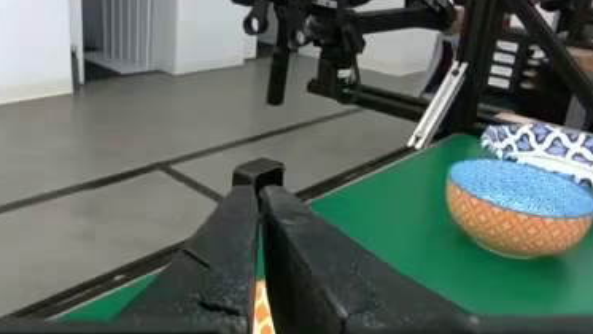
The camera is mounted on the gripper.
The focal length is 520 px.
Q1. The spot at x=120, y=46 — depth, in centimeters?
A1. Somewhere near 433.8cm.

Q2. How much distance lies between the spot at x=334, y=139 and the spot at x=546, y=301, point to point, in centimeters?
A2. About 284.9cm.

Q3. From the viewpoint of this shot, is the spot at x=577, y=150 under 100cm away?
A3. Yes

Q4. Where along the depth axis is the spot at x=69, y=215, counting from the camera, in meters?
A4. The camera is 2.109m from the spot at x=69, y=215.

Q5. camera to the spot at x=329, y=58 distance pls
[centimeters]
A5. The depth is 94.8cm.

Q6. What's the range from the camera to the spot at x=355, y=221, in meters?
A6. About 0.524m from the camera.

